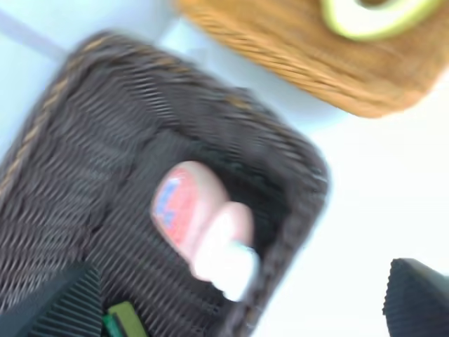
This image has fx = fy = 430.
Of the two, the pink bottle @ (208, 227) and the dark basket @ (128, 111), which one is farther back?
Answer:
dark basket
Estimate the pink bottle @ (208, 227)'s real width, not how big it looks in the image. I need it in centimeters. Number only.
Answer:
5
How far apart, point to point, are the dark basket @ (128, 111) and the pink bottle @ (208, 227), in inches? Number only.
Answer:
5
